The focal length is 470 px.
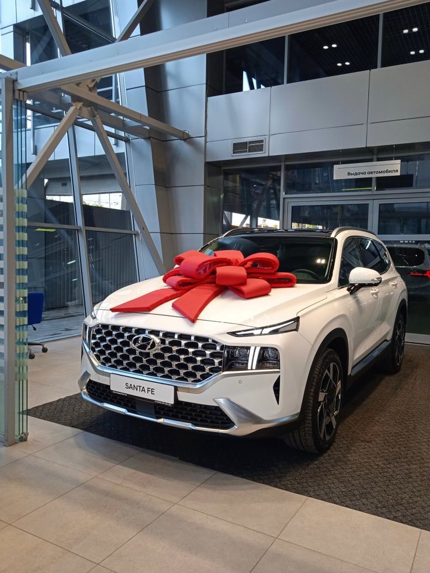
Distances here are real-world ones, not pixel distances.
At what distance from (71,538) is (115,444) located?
102cm

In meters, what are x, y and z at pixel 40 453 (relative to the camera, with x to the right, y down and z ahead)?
(-1.13, 1.08, 3.06)

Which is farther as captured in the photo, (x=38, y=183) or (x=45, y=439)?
(x=38, y=183)

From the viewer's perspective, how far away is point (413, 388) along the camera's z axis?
460cm

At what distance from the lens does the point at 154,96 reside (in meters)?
8.59

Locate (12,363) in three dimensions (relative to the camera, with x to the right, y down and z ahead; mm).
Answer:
(-1340, 507, 3135)

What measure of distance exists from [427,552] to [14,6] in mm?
8010

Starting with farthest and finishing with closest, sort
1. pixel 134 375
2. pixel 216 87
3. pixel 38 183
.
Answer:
pixel 216 87 → pixel 38 183 → pixel 134 375

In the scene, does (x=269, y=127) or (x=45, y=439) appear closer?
(x=45, y=439)

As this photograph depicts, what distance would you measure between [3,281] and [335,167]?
5.90 metres

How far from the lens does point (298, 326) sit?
2674mm

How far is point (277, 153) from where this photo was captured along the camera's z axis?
25.2ft

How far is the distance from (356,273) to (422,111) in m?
4.31

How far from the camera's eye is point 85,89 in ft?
20.8

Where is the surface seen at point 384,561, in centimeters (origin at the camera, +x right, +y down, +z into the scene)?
(74, 119, 205)

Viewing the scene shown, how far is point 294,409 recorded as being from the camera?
8.53ft

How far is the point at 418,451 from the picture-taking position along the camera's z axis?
319 centimetres

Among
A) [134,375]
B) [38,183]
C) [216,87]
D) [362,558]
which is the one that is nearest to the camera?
[362,558]

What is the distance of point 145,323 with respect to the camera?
2783 millimetres

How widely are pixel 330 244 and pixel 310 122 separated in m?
4.29

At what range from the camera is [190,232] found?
8.68m

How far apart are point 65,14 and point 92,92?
2128 millimetres

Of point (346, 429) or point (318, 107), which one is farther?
point (318, 107)
